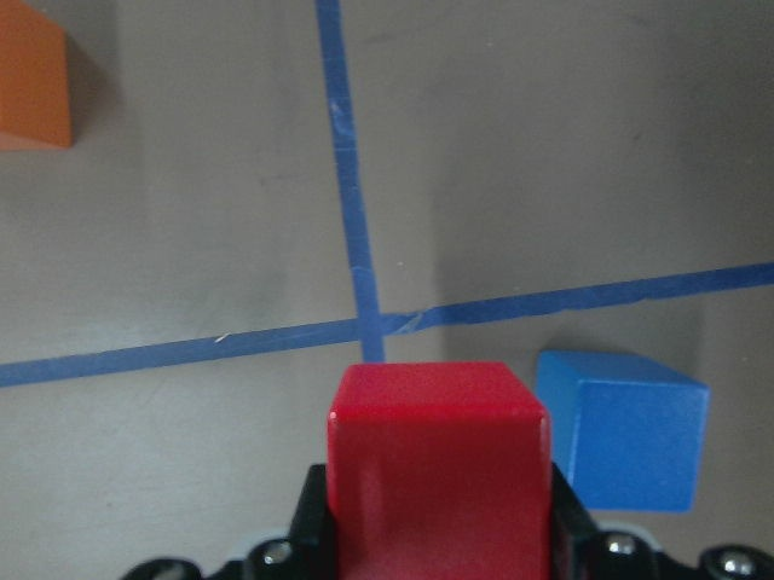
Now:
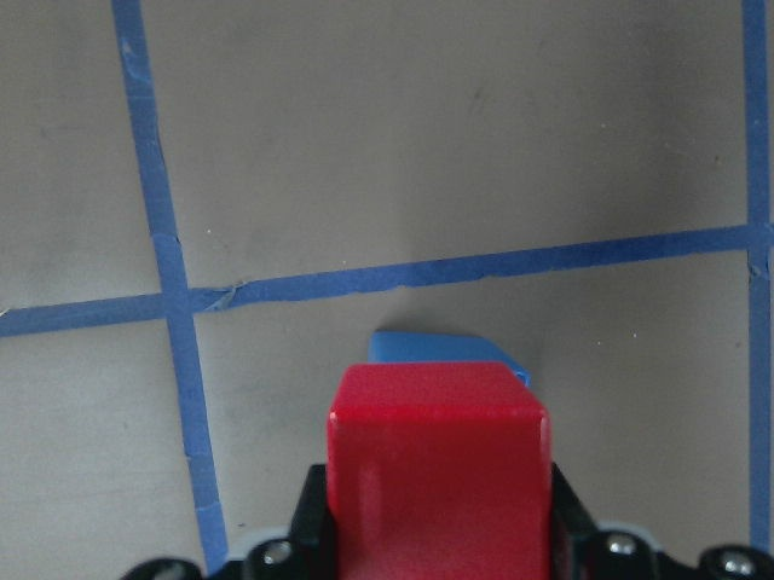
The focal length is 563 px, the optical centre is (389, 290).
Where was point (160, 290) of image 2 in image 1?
[356, 316]
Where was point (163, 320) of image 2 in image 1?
[358, 342]
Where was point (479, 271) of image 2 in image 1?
[637, 294]
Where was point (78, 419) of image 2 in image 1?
[283, 430]
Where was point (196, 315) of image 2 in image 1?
[386, 338]
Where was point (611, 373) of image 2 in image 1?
[756, 386]
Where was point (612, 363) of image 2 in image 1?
[757, 376]
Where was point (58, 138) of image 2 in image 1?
[274, 186]
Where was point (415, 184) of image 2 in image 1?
[580, 218]
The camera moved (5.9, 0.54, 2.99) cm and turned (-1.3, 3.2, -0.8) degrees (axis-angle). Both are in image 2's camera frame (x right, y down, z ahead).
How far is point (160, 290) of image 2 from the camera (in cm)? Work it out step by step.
Same point in image 1: (356, 316)
Lens distortion: small
With the camera's turn undone = (356, 316) rotated by (1.3, -3.2, 0.8) degrees = (324, 303)
Shift in x = 324 - 160 = 164 px
Pixels from centre = 324 - 389 = -65 px
Depth = (focal length × move right - pixels from centre × move ahead) / shift = (563 × 5.9 - (-65) × 2.99) / 164 = (3321.7 - (-194.35)) / 164 = 3516.05 / 164 = 21.4 cm
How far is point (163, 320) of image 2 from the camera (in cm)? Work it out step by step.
Same point in image 1: (358, 342)
Lens distortion: small
With the camera's turn undone = (358, 342) rotated by (1.3, -3.2, 0.8) degrees = (326, 329)
Shift in x = 326 - 163 = 163 px
Pixels from centre = 326 - 389 = -63 px
Depth = (focal length × move right - pixels from centre × move ahead) / shift = (563 × 5.9 - (-63) × 2.99) / 163 = (3321.7 - (-188.37)) / 163 = 3510.07 / 163 = 21.5 cm
